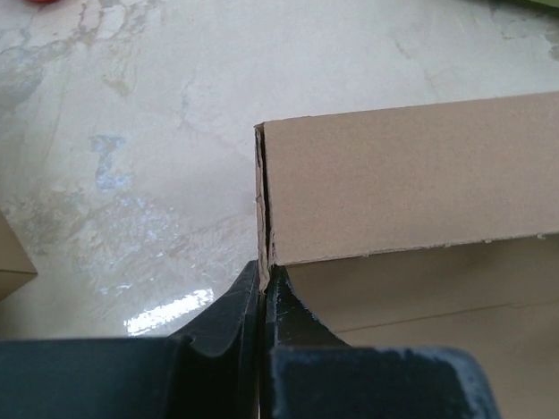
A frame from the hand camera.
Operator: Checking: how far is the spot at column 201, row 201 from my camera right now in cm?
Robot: 30.8 cm
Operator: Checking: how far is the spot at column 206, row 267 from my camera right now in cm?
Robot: 29.3 cm
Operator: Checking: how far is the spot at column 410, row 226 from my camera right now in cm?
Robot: 10.8 cm
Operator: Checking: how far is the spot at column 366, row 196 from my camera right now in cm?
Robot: 11.4 cm
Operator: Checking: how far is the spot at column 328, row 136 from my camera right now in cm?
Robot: 12.8 cm
